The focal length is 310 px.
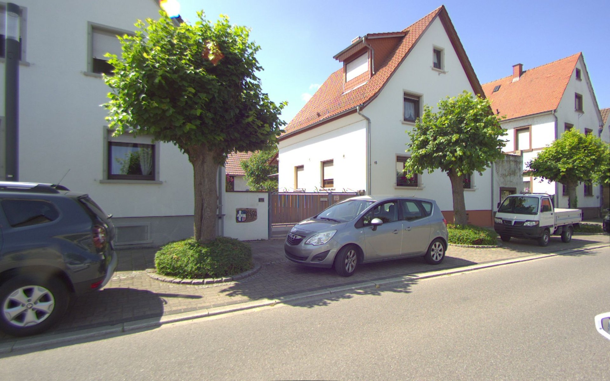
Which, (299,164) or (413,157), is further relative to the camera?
(299,164)

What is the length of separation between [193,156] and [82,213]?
2636 millimetres

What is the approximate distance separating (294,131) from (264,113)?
11112mm

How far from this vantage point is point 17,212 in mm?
3787

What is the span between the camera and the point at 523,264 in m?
7.33

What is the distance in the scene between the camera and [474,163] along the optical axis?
9756 millimetres

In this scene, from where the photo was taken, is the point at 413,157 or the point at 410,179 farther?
the point at 410,179

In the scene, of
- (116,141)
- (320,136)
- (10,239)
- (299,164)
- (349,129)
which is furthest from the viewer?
(299,164)

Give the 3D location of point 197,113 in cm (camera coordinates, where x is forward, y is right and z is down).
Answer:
(615, -216, -149)

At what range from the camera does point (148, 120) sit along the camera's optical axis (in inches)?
220

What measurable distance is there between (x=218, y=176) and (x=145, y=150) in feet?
7.39

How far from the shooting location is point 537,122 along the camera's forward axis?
22.3 meters

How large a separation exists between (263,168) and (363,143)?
58.4 ft

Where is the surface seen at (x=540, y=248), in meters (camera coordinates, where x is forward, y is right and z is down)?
(9.70, 7.24, 1.66)

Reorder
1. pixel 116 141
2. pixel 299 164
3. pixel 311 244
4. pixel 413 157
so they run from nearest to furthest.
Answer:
pixel 311 244
pixel 116 141
pixel 413 157
pixel 299 164

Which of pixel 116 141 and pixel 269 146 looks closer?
pixel 269 146

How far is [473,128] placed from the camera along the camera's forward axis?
9706 mm

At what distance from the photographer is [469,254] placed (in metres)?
8.50

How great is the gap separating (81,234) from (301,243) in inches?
140

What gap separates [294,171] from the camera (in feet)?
62.1

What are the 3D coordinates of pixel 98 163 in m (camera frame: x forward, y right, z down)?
(8.41, -5.62, -0.75)

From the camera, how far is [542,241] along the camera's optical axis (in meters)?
11.1

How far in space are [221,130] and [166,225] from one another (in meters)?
4.37
